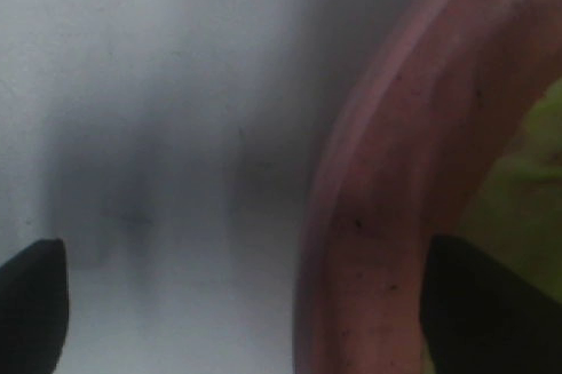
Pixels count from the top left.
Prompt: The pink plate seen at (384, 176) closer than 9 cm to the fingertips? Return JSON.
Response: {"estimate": true}

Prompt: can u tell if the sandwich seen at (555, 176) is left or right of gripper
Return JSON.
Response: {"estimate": "right"}

